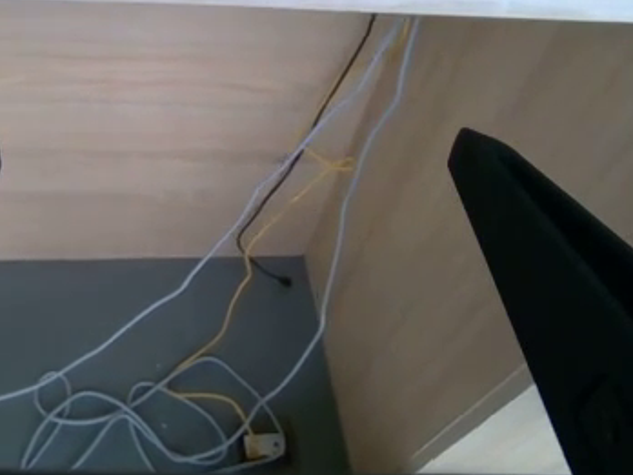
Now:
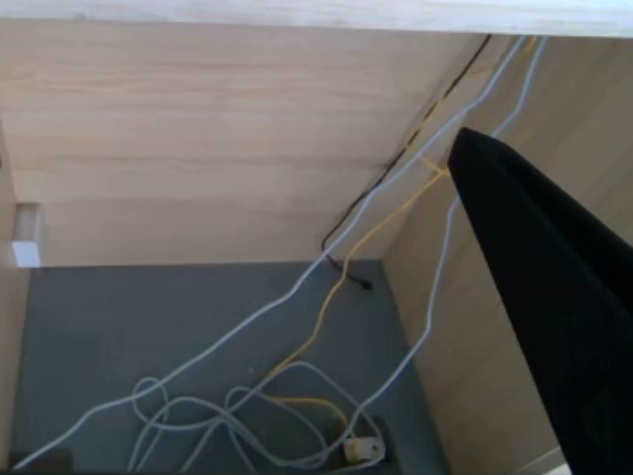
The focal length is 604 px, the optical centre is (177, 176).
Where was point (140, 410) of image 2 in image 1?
[41, 404]
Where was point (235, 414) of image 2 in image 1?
[136, 409]
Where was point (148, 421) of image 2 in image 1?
[47, 415]
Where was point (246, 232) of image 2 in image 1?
[158, 226]
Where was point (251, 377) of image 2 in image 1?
[158, 373]
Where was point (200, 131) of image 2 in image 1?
[91, 124]
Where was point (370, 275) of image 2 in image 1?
[289, 272]
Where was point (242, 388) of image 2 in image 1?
[147, 383]
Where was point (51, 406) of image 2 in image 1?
out of view
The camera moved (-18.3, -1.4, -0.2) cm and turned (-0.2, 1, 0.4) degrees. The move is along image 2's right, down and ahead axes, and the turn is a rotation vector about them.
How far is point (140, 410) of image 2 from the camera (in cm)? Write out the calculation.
In image 1: (41, 404)
Lens distortion: small
Corrected for the turn = (41, 404) rotated by (0.2, -1, -0.4) degrees = (32, 403)
Parallax in x = 32 - 140 = -108 px
Pixels from centre = 32 - 177 = -145 px
Depth = (focal length × move right - pixels from centre × move ahead) / parallax = (604 × (-18.3) - (-145) × (-0.2)) / (-108) = (-11053.2 - 29) / (-108) = -11082.2 / (-108) = 102.6 cm
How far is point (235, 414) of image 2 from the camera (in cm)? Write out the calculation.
In image 1: (136, 409)
Lens distortion: small
Corrected for the turn = (136, 409) rotated by (0.2, -1, -0.4) degrees = (127, 407)
Parallax in x = 127 - 235 = -108 px
Pixels from centre = 127 - 177 = -50 px
Depth = (focal length × move right - pixels from centre × move ahead) / parallax = (604 × (-18.3) - (-50) × (-0.2)) / (-108) = (-11053.2 - 10) / (-108) = -11063.2 / (-108) = 102.4 cm
